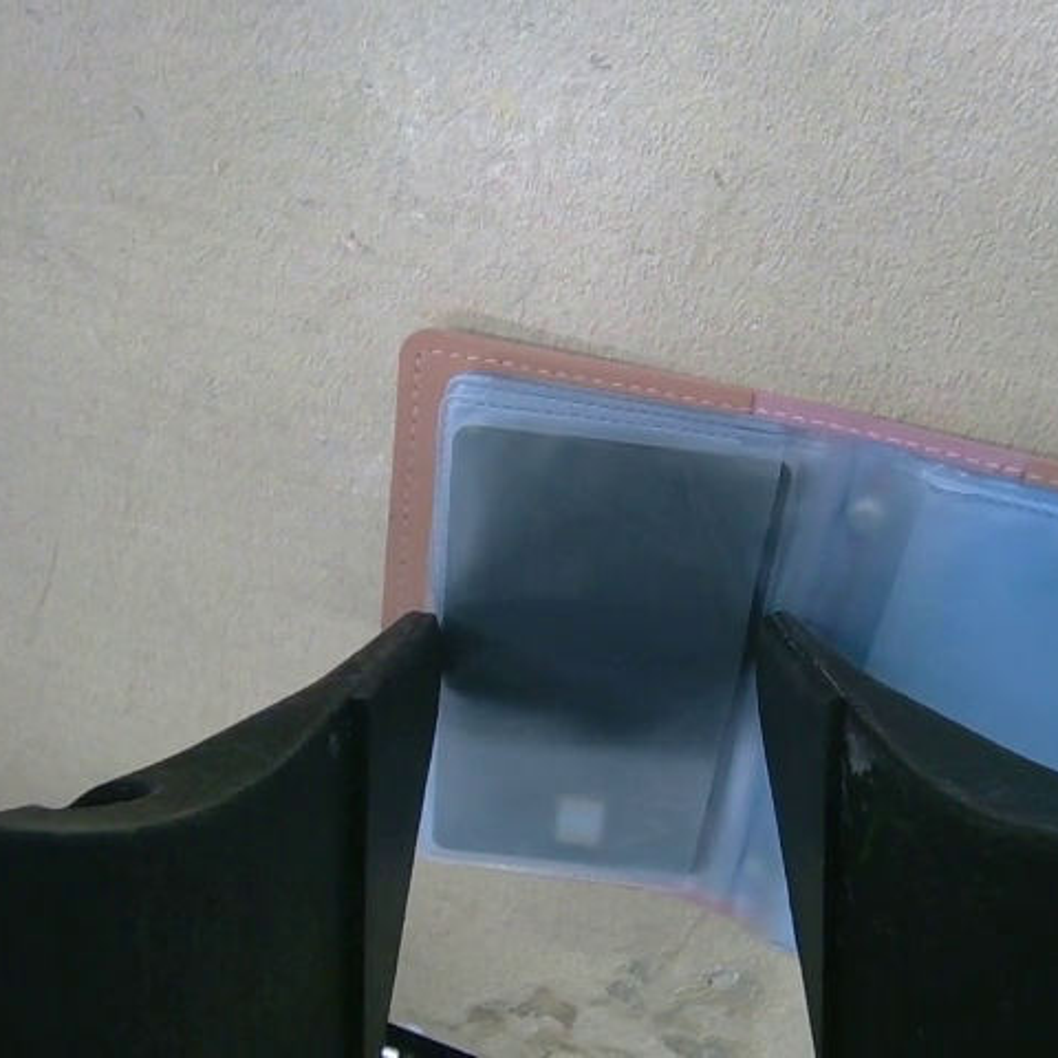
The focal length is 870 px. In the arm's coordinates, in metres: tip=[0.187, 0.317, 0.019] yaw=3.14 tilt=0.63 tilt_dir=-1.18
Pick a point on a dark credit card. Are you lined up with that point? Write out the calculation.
Dark credit card: at (613, 598)
Spot straight below the gripper: (600, 630)
Gap right in the image: about 0.002 m
Gap up in the image: about 0.006 m
Image right, in the arm's axes = (cos(yaw), sin(yaw)) = (cos(3.14), sin(3.14)) = (-1.000, 0.002)
Image up, in the arm's axes = (-sin(yaw), cos(yaw)) = (-0.002, -1.000)
Move = gap right * image right + gap up * image up = 0.002 * (-1.000, 0.002) + 0.006 * (-0.002, -1.000) = (-0.002, -0.006) m
Goal = tip + move = (0.187, 0.317) + (-0.002, -0.006) = (0.185, 0.311) m
Distance to move = sqrt((-0.002)^2 + (-0.006)^2) = 0.006 m
Lined up (within 0.02 m)? 0.006 < 0.02, so yes
